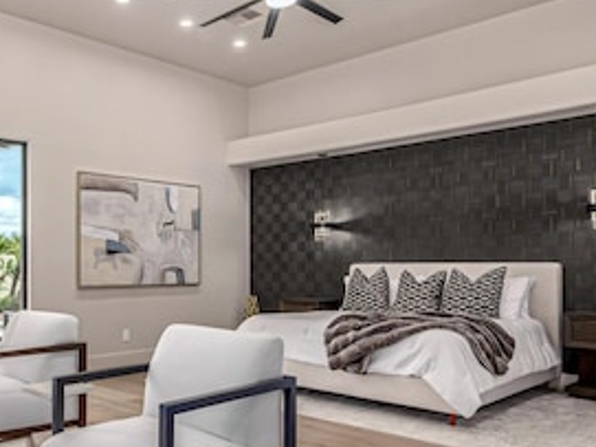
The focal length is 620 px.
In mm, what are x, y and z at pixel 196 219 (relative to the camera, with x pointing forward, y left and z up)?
(7676, 1313, 47)

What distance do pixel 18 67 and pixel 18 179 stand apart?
1.10 m

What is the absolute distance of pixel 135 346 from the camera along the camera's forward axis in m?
6.75

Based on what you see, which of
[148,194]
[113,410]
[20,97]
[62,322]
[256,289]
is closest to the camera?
[62,322]

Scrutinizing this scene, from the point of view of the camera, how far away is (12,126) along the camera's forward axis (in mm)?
5622

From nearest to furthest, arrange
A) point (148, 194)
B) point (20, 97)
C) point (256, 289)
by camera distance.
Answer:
point (20, 97) → point (148, 194) → point (256, 289)

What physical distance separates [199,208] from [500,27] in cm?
370

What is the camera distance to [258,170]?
859cm

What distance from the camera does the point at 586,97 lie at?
599 cm

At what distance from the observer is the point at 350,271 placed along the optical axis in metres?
7.38

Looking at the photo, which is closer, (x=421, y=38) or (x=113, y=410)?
(x=113, y=410)

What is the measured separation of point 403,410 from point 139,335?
3169 mm

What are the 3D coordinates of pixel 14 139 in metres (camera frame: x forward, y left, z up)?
(5.64, 2.78, 0.83)

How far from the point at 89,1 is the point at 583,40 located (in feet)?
14.6

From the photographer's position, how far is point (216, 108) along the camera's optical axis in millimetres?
8170

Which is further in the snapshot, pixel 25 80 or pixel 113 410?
pixel 25 80

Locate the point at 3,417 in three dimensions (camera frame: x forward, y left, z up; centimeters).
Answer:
(307, 162, -107)

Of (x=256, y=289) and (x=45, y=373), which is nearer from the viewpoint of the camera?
(x=45, y=373)

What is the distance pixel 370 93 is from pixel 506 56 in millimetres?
1449

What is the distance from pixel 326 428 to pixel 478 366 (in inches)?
47.4

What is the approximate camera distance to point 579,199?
6333mm

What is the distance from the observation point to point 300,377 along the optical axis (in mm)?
5357

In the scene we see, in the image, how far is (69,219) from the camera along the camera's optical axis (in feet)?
20.0
